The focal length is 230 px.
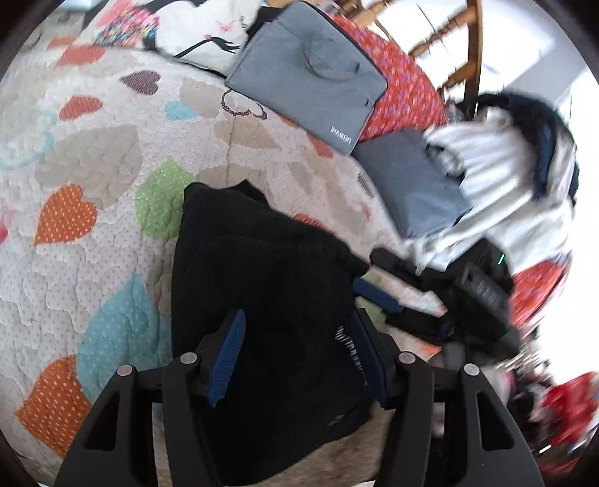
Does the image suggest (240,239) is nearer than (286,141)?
Yes

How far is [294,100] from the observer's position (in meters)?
0.429

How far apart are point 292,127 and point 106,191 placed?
399 mm

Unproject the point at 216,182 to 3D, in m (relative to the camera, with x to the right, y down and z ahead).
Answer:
(-0.085, -0.073, 0.223)

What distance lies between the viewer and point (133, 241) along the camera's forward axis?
0.444 feet

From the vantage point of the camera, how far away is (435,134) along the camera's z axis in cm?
62.2

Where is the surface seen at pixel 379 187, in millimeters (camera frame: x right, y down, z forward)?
(234, -186, 615)

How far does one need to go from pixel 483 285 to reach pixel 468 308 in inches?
0.91

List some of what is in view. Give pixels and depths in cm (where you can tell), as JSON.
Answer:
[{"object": "black pants", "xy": [262, 285], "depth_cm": 13.0}, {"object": "heart-patterned quilt", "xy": [94, 157]}]

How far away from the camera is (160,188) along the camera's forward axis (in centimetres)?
17.3

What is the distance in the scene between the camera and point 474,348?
0.467ft

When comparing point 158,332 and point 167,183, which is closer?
point 158,332

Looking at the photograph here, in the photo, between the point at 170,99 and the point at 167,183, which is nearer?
the point at 167,183

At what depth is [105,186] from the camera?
13.6 cm

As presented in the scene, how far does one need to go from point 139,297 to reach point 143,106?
0.252 meters

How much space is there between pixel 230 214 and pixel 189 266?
0.045m

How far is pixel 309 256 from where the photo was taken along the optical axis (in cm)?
13.7

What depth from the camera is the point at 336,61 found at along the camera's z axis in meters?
0.398
